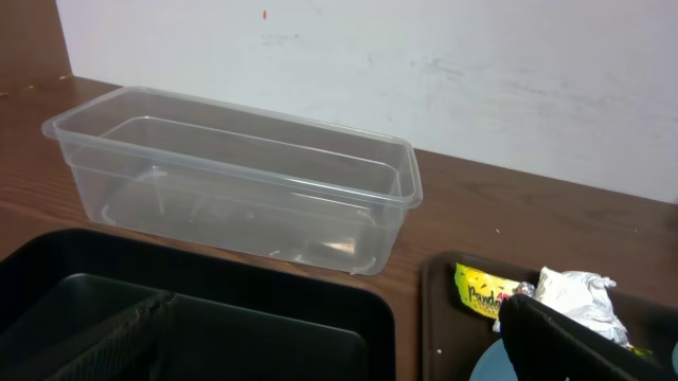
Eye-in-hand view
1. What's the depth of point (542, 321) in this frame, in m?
0.077 meters
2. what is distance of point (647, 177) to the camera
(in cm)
59.7 centimeters
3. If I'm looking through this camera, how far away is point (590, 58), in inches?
20.2 inches
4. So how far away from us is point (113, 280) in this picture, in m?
0.275 meters
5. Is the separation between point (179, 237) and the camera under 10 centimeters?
No
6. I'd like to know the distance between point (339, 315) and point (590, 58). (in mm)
538 millimeters
